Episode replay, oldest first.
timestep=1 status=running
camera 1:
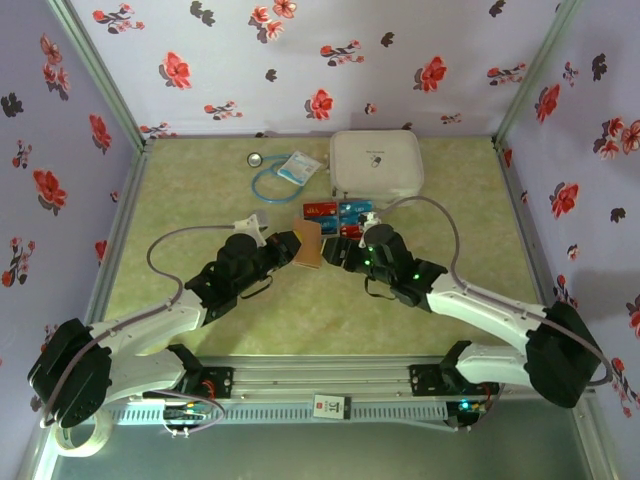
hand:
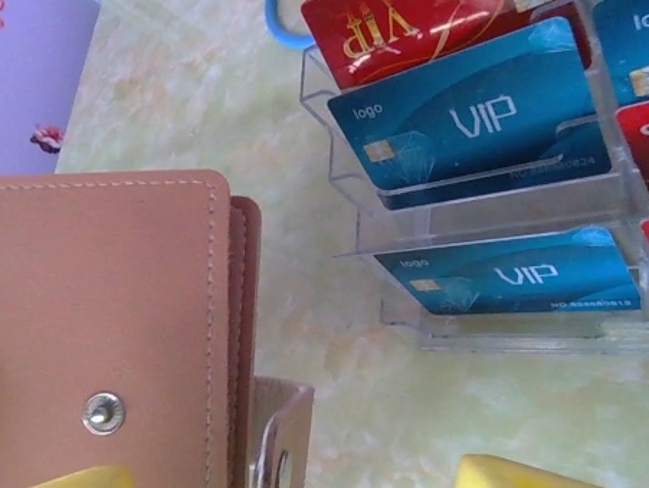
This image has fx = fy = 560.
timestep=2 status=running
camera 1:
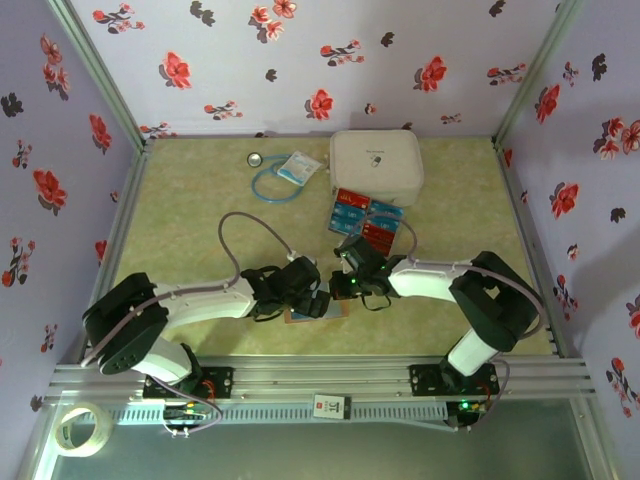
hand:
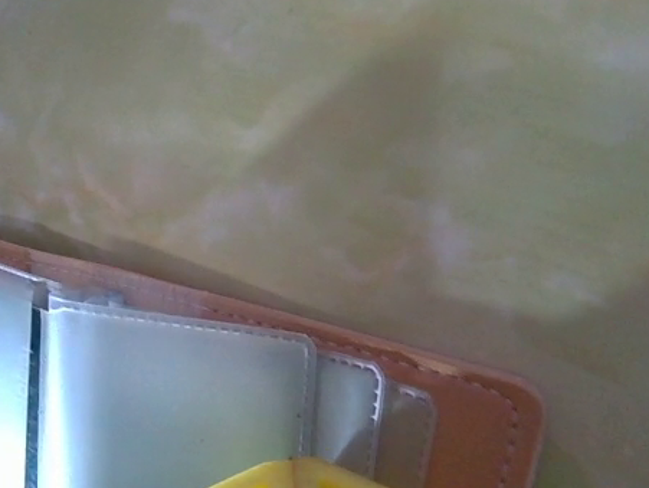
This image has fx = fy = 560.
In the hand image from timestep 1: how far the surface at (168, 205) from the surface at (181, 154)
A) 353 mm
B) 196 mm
A) 353 mm
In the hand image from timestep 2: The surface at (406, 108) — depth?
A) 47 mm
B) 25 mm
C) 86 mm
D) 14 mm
C) 86 mm
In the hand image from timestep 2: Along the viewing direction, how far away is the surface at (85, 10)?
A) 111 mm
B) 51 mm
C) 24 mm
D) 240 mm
A) 111 mm
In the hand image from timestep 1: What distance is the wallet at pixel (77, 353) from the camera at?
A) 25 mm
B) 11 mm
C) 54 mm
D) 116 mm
D) 116 mm
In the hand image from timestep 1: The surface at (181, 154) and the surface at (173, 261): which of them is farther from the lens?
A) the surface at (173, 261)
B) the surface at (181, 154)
B) the surface at (181, 154)
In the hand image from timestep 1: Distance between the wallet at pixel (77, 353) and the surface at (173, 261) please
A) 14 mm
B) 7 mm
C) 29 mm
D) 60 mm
C) 29 mm
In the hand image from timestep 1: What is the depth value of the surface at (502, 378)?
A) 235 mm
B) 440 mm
A) 235 mm
